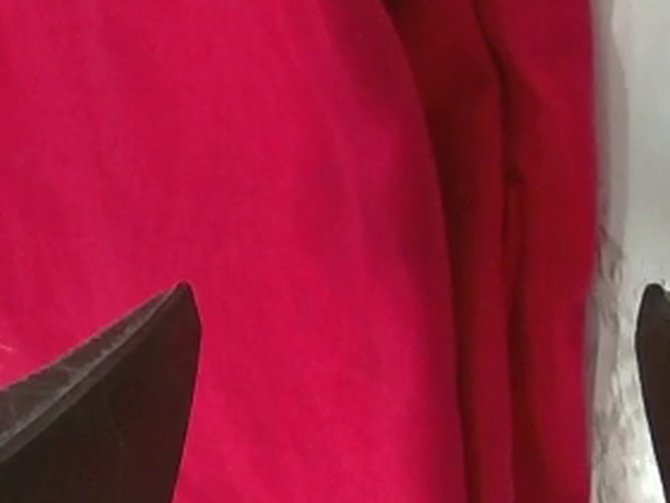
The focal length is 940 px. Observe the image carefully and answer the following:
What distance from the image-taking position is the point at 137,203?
0.219m

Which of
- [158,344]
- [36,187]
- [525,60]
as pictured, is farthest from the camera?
[36,187]

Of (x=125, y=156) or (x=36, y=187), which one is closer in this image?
(x=125, y=156)

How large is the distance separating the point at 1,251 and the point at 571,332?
0.580 feet

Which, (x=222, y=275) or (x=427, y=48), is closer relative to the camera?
(x=427, y=48)

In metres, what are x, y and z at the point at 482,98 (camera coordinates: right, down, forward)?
(0.026, -0.027, 0.160)

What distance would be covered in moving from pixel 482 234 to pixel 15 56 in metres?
0.142

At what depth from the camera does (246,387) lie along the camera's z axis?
8.02 inches

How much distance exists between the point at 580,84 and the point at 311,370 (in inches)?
2.99

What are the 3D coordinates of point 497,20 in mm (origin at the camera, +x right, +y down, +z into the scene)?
(27, -39, 153)

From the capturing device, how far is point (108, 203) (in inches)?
9.09

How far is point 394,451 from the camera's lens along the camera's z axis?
0.549 feet

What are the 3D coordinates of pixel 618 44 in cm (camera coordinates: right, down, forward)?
(5.0, -3.6, 15.7)

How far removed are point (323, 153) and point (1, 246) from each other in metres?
0.150

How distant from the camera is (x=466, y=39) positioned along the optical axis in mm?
156

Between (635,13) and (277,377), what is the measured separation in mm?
100

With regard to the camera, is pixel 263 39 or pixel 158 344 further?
pixel 263 39

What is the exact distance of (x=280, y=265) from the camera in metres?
0.185

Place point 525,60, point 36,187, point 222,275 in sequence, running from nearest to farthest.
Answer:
point 525,60
point 222,275
point 36,187

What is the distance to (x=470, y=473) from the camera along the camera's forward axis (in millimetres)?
171

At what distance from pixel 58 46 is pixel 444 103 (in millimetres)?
108

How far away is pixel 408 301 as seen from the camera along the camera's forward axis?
0.519 feet

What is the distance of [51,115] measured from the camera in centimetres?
24.1
